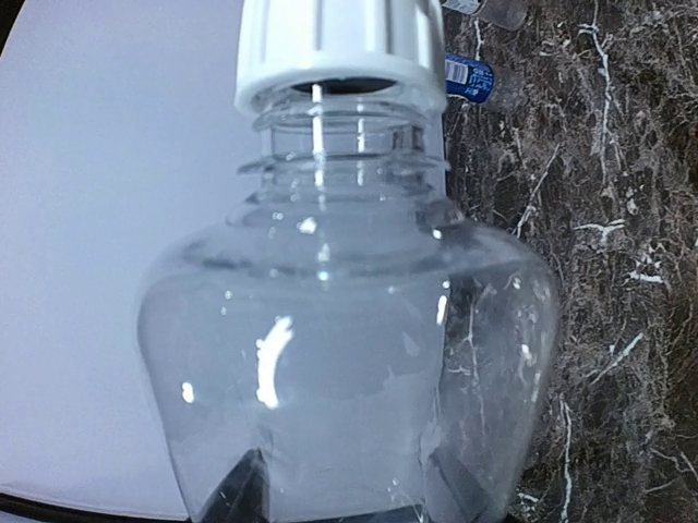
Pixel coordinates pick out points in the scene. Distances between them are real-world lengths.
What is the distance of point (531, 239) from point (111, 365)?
663mm

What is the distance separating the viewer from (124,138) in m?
0.551

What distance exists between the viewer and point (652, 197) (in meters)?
0.261

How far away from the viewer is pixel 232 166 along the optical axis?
1.970ft

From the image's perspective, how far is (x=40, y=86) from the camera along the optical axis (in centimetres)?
49.6

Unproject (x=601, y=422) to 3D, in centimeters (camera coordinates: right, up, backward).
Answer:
(27.5, -16.7, -30.1)

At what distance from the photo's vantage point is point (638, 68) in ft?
0.836

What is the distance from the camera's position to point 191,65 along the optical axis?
0.588m

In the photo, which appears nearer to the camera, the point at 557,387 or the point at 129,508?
the point at 557,387

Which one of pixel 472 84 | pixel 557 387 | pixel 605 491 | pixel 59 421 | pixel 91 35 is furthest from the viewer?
pixel 91 35

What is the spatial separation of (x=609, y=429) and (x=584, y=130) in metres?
0.326

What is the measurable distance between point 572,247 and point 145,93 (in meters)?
0.705

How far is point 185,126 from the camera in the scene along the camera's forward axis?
582 mm

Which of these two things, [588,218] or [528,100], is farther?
[528,100]

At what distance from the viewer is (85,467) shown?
0.496 metres

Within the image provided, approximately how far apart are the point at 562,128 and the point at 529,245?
0.511 ft

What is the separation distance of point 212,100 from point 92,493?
29.82 inches

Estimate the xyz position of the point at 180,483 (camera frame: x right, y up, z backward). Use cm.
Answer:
(-27.9, -38.6, -53.6)

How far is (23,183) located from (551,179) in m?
0.825

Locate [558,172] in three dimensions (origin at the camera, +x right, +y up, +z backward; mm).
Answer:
(262, 108, -386)

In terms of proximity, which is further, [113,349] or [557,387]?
[113,349]

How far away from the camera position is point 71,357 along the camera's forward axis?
50.7cm

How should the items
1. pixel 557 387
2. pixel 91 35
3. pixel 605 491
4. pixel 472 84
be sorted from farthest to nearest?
pixel 91 35, pixel 472 84, pixel 557 387, pixel 605 491
